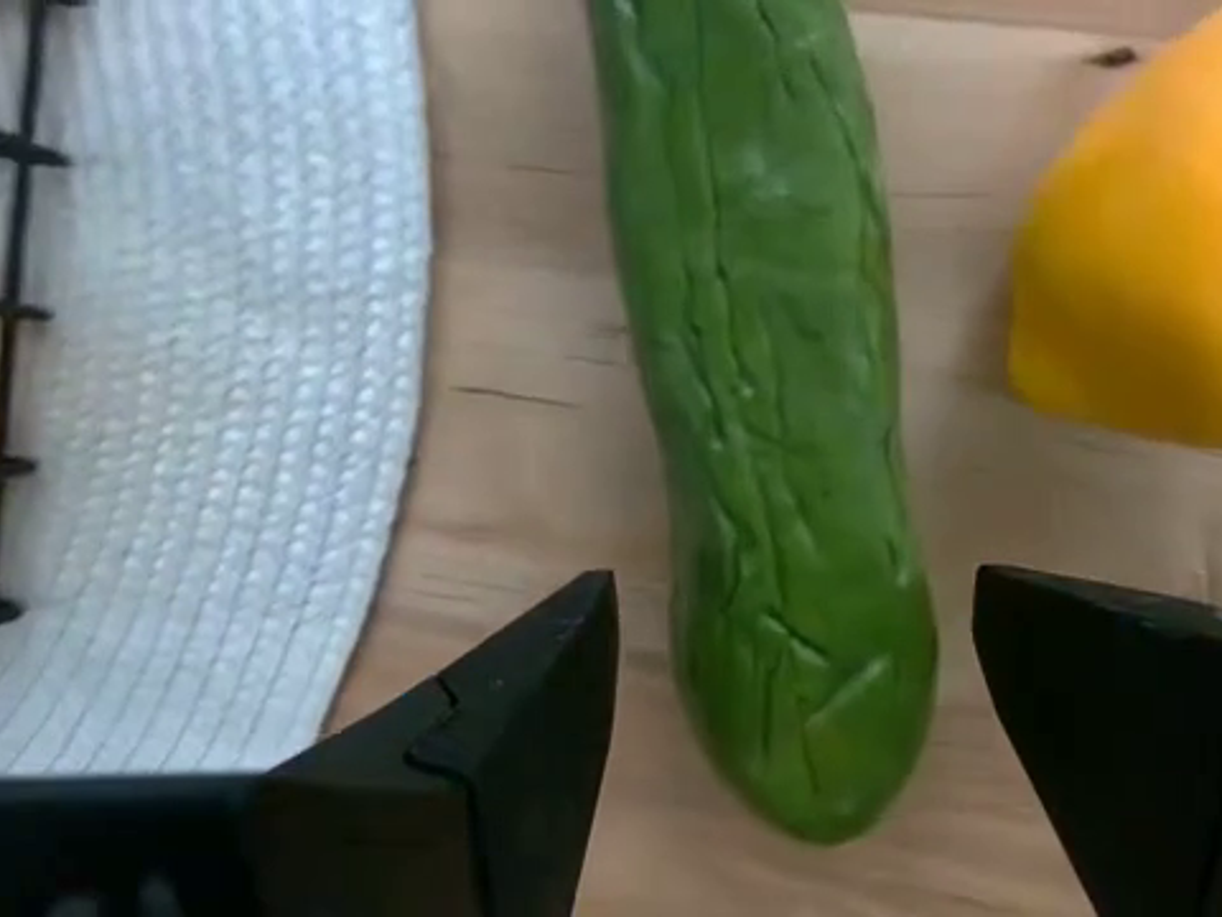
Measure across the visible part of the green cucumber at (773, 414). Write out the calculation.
Real size: about 3.0 cm
Edge pixels: (655, 429), (900, 399)
Apparent size = sqrt((900 - 655)^2 + (429 - 399)^2) = 247 px
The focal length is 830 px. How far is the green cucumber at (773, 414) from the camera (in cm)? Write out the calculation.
Distance = focal length * real size / apparent size = 830 * 3.0 / 247 = 10.1 cm
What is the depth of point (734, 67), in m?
0.09
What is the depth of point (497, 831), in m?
0.06
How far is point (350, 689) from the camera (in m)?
0.14
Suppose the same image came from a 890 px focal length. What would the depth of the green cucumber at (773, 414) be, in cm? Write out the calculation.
Distance = focal length * real size / apparent size = 890 * 3.0 / 247 = 10.8 cm
